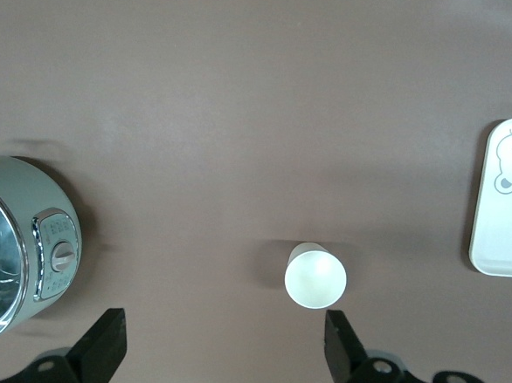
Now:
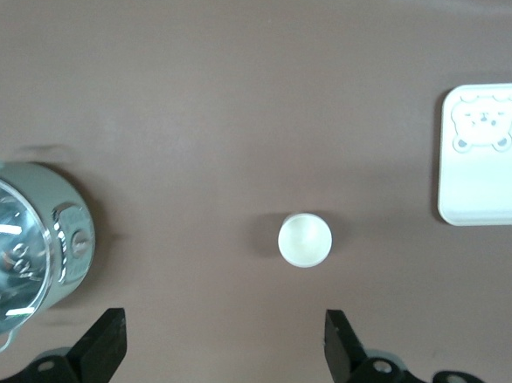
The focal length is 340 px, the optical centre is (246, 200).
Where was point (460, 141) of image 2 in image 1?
[504, 181]
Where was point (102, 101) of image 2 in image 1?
[103, 97]
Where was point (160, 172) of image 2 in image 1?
[160, 181]
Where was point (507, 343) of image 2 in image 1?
out of view
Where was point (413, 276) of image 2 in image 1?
[432, 325]
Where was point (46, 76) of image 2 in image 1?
[44, 63]
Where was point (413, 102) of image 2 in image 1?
[454, 131]
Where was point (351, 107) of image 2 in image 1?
[382, 130]
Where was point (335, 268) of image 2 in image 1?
[345, 307]
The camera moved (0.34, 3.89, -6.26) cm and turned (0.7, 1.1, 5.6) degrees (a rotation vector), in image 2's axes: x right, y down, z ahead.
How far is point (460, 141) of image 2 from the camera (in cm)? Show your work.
Same point in image 1: (504, 181)
Lens distortion: small
With the camera's turn undone = (504, 181) rotated by (-0.7, -1.1, -5.6) degrees = (491, 161)
Shift in x = 491 - 460 = 31 px
Pixels from centre = 491 - 246 = 245 px
Depth = (focal length * move right - pixels from centre * move ahead) / shift = (340 * 0.34 - 245 * (-6.26)) / 31 = (115.6 - (-1533.7)) / 31 = 1649.3 / 31 = 53.2 cm
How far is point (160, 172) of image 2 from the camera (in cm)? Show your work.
Same point in image 1: (160, 181)
Lens distortion: small
With the camera's turn undone = (160, 181) rotated by (-0.7, -1.1, -5.6) degrees = (152, 194)
Shift in y = 194 - 172 = 22 px
Pixels from centre = 194 - 200 = -6 px
Depth = (focal length * move down - pixels from centre * move ahead) / shift = (340 * 3.89 - (-6) * (-6.26)) / 22 = (1322.6 - 37.56) / 22 = 1285.04 / 22 = 58.4 cm
